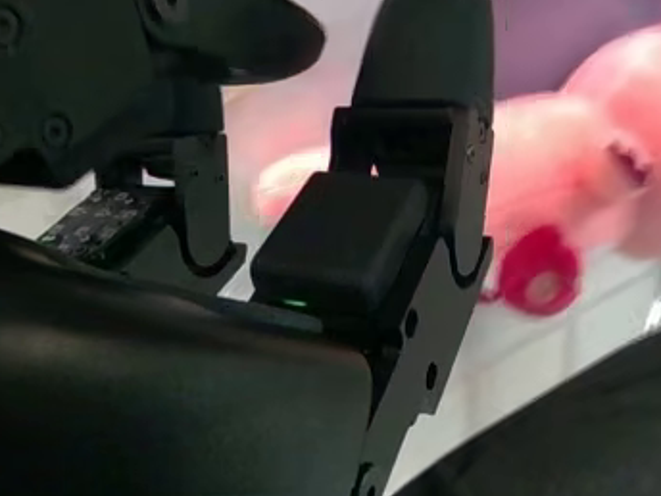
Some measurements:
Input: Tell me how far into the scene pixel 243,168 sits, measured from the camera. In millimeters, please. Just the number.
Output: 315
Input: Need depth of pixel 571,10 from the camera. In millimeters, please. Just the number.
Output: 338
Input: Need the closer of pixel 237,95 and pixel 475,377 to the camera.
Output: pixel 237,95
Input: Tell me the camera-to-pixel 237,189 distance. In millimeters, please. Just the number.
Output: 319
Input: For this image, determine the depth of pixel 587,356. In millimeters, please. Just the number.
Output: 579
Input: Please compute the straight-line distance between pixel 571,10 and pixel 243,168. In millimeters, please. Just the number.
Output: 168
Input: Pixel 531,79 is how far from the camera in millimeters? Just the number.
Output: 351
